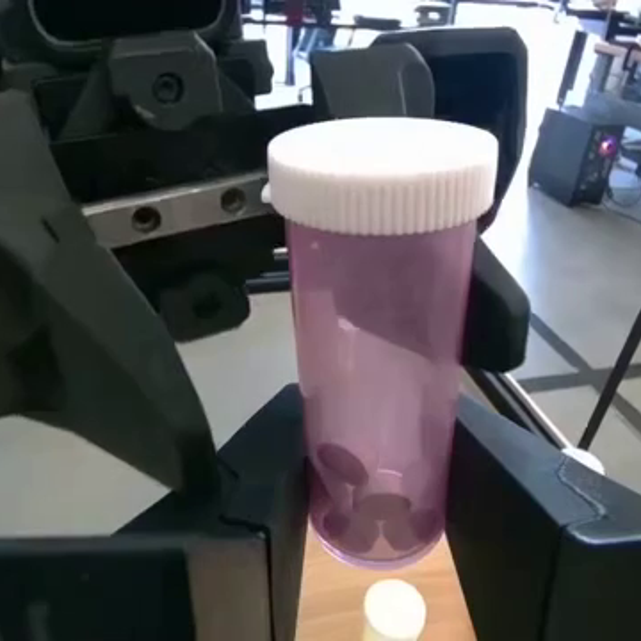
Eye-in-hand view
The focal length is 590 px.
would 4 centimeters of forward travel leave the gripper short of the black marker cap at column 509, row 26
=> No black marker cap visible.
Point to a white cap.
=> column 389, row 611
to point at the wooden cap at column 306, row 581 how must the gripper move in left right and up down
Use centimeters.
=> Wooden cap not found.
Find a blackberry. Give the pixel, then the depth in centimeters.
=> Not in this picture.
